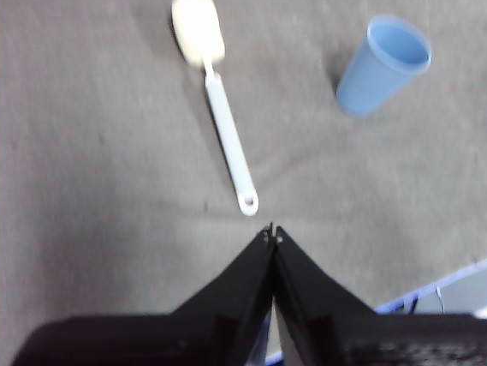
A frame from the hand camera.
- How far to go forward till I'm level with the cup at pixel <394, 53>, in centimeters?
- 37.6 cm
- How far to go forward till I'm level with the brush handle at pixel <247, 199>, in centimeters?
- 23.6 cm
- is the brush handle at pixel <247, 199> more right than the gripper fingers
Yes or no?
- No
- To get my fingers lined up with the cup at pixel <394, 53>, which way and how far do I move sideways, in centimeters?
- 14.9 cm to the right
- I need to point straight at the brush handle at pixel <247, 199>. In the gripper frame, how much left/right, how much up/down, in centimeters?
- 2.5 cm to the left / 10.1 cm down
